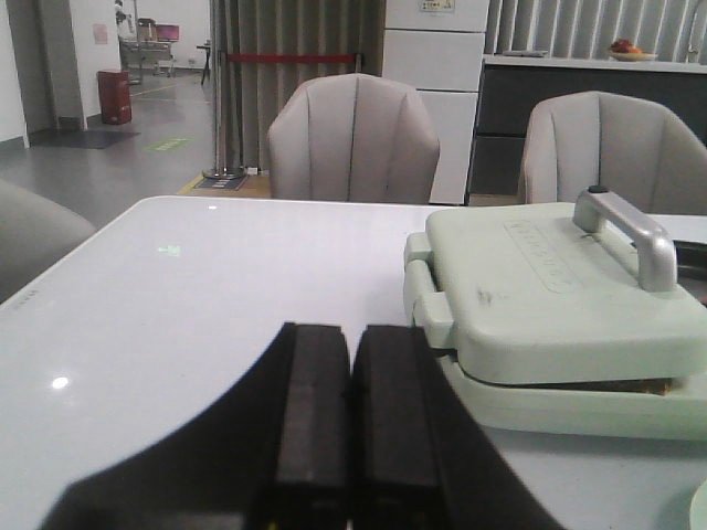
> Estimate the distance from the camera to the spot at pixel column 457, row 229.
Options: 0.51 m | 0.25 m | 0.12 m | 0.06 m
0.51 m
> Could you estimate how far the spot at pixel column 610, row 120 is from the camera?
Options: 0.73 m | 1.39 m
1.39 m
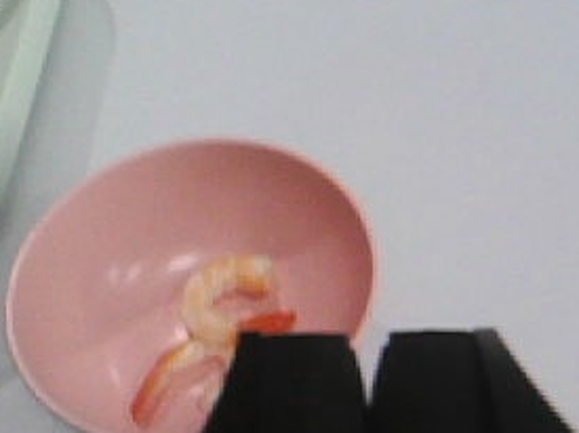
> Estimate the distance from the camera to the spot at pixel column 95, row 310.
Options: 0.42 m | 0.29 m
0.42 m
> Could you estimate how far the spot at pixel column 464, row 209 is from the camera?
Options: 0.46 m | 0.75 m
0.46 m
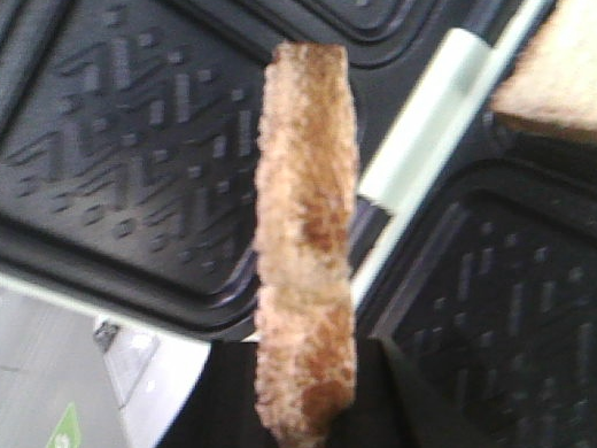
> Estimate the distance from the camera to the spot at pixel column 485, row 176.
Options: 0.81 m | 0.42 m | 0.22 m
0.22 m
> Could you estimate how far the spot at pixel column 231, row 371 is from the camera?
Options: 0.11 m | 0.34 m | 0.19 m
0.11 m
